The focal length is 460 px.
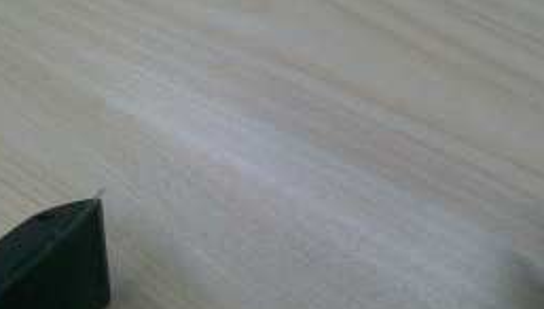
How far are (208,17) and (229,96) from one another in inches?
1.15

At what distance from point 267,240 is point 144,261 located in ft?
0.089

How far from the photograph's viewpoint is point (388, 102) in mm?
120

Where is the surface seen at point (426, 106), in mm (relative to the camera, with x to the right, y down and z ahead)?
(40, -12, 119)

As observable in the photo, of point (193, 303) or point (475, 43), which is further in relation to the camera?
point (475, 43)

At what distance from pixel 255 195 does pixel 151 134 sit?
0.031 meters

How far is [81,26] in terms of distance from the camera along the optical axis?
136 millimetres

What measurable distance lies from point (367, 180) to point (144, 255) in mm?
53

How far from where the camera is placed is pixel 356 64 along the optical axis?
0.415 feet

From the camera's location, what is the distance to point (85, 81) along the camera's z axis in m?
0.125

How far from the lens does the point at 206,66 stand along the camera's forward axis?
0.127m

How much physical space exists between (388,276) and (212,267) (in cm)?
3.8

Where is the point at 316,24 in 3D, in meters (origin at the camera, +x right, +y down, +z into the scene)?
(0.013, -0.037, 0.134)

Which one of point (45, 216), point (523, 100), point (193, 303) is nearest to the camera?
point (45, 216)

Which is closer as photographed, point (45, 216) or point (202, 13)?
point (45, 216)

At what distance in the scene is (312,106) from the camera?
0.393ft

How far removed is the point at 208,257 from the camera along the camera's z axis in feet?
0.328

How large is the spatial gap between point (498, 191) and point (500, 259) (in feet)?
0.055

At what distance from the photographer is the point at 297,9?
13.8 cm

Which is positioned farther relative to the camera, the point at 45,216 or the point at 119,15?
the point at 119,15

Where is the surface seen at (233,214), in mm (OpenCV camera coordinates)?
(-9, 14, 105)

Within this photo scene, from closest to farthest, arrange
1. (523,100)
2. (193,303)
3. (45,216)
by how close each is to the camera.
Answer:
(45,216) → (193,303) → (523,100)

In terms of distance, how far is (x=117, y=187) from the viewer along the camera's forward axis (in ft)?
0.358
